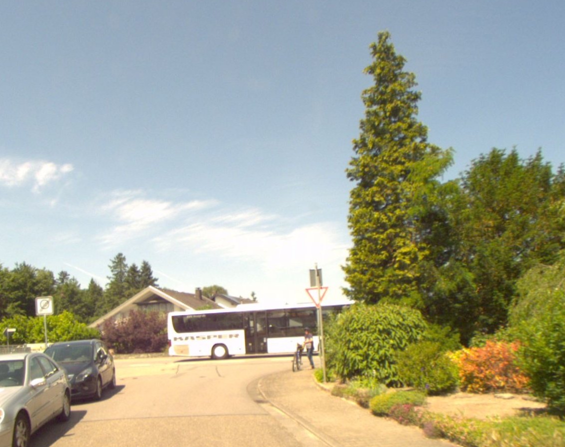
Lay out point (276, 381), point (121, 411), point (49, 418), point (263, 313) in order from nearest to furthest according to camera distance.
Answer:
1. point (49, 418)
2. point (121, 411)
3. point (276, 381)
4. point (263, 313)

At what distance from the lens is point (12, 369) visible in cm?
633

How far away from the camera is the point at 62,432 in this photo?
283 inches

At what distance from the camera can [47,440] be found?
657 cm

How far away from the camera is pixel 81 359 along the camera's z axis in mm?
13029

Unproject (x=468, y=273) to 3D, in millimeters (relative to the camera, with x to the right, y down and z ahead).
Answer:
(6264, 1885, 17470)

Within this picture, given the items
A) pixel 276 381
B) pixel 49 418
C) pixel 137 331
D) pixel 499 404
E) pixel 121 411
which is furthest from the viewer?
pixel 137 331

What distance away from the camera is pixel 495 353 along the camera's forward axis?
9.94 metres

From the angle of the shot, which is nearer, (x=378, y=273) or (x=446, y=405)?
(x=446, y=405)

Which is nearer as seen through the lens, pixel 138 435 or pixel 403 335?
pixel 138 435

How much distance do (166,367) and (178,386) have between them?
32.7ft

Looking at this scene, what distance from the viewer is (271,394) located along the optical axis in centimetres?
1160

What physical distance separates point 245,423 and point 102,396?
21.1ft

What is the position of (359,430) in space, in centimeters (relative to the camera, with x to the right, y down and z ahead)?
(128, 338, 733)

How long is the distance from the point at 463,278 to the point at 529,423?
9.71 m

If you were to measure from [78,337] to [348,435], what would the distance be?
37.9 m

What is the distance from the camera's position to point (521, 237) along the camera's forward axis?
1676 centimetres

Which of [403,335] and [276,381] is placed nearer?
[403,335]

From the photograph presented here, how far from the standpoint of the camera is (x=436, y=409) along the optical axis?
27.4ft

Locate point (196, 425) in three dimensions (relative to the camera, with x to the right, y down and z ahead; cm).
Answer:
(-157, 367, 776)

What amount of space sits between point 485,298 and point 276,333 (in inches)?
591

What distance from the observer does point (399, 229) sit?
18.3 metres

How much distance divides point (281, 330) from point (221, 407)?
1670 centimetres
